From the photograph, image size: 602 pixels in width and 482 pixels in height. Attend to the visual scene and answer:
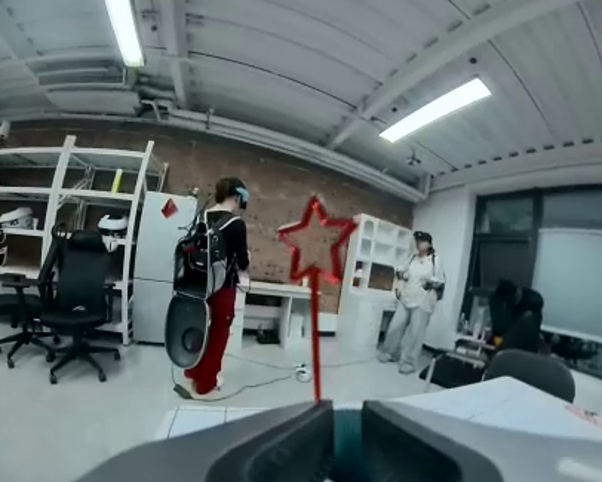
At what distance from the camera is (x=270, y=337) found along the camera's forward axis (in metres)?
2.718

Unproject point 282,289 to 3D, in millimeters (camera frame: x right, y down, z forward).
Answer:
(-219, 550, 2517)

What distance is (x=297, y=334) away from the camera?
273.2 cm

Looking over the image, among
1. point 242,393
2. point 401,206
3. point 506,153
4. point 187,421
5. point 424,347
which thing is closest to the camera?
point 187,421

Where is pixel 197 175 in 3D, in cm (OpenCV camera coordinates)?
(-131.2, -85.3, 284.9)

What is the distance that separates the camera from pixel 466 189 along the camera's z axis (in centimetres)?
287.9

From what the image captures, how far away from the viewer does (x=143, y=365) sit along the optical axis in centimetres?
161.1

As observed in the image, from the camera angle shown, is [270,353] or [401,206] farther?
[401,206]

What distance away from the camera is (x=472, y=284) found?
107.38 inches

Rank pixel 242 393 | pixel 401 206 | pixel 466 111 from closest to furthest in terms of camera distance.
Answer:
pixel 242 393 → pixel 466 111 → pixel 401 206

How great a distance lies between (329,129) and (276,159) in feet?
2.720

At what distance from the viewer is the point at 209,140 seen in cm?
291.3

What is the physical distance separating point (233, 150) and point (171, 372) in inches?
105.11

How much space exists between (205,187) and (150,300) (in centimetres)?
150.0

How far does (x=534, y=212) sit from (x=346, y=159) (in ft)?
8.786

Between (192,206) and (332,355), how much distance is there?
2.292m

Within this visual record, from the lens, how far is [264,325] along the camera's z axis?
2845 mm

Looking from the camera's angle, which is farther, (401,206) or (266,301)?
(401,206)

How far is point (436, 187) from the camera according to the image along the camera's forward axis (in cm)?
335.4

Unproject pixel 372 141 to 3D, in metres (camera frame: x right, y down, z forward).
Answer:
(0.958, -1.436, 3.017)

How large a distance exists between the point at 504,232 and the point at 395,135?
210.9 centimetres

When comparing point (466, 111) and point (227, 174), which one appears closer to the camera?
point (466, 111)

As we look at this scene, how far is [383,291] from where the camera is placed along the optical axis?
10.724 feet
